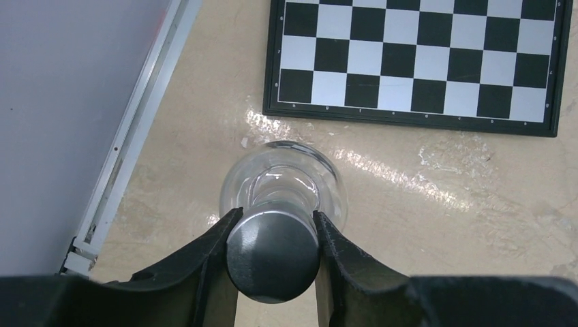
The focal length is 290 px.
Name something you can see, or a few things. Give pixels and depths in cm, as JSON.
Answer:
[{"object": "dark cap", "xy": [272, 255], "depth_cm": 10.4}]

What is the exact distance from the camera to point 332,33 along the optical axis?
313mm

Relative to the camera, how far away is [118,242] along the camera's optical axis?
349 millimetres

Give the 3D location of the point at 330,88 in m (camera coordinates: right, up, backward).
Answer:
(0.040, 0.083, -0.315)

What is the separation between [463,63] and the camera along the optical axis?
311 mm

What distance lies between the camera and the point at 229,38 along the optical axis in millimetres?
337

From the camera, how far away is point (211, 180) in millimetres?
343

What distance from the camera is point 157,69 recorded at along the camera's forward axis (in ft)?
1.133

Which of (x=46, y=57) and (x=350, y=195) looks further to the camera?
(x=350, y=195)

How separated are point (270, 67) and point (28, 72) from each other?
21.0 centimetres

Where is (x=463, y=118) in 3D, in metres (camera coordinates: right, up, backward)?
(0.183, 0.052, -0.313)

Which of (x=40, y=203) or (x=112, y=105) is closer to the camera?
(x=40, y=203)

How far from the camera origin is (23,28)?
222 millimetres

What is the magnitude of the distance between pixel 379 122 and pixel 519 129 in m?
0.151

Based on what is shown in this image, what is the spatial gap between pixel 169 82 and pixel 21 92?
135 mm

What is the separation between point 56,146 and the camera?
0.295 meters

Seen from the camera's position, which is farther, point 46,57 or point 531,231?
point 531,231

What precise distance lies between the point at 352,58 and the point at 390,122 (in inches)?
3.13
